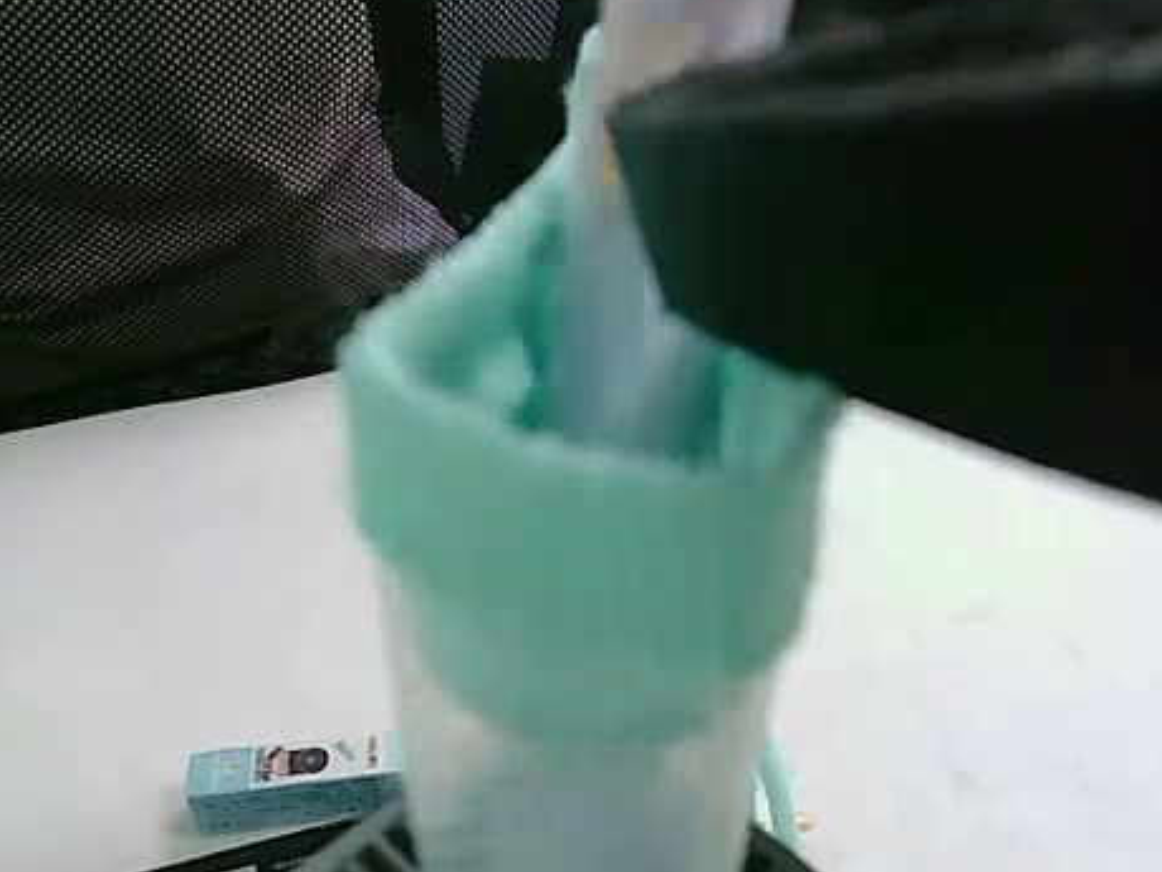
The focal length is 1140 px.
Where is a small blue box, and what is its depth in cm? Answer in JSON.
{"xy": [286, 782], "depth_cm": 30.2}
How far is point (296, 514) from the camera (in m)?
0.42
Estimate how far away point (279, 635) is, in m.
0.37
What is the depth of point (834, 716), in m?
0.35
